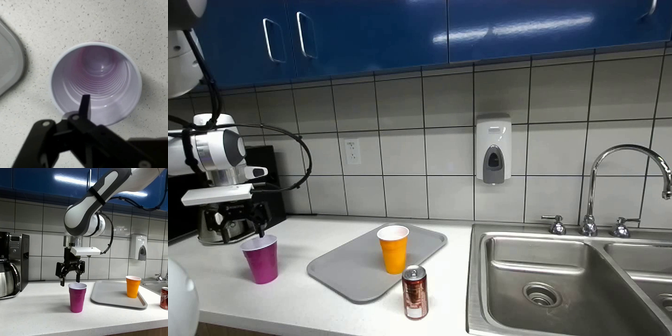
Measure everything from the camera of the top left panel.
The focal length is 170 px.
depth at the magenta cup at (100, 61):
260 millimetres
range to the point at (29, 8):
257 millimetres
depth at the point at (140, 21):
247 millimetres
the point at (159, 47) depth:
258 millimetres
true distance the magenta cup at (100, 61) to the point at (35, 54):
107 millimetres
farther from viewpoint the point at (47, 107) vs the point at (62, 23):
The point at (47, 107)
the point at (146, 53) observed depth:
264 millimetres
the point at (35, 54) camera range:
283 millimetres
